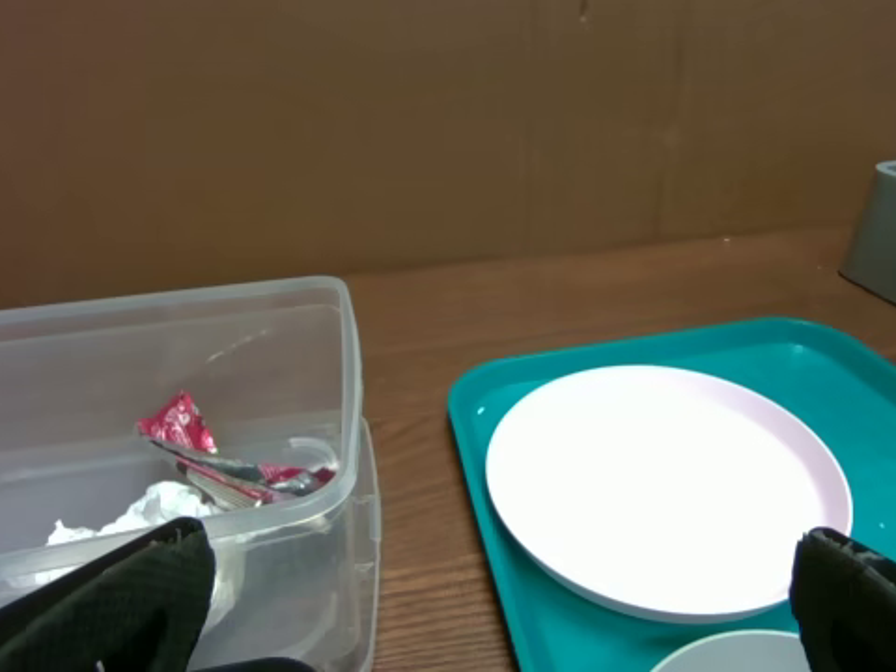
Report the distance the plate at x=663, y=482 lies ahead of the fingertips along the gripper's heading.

Close to 0.197 m.

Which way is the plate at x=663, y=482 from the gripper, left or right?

From what I can see, right.

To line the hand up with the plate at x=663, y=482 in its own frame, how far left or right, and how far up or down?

Shift 0.088 m right and 0.148 m down.

